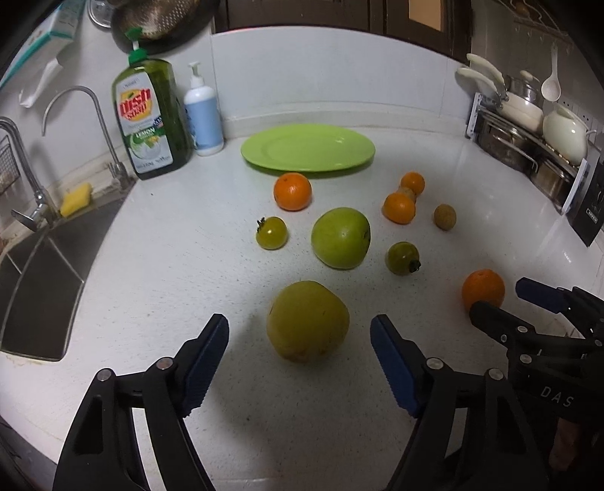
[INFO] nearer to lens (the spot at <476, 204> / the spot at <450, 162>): the spot at <476, 204>
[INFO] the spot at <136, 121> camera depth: 25.9 centimeters
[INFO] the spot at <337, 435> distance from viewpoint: 10.8 centimeters
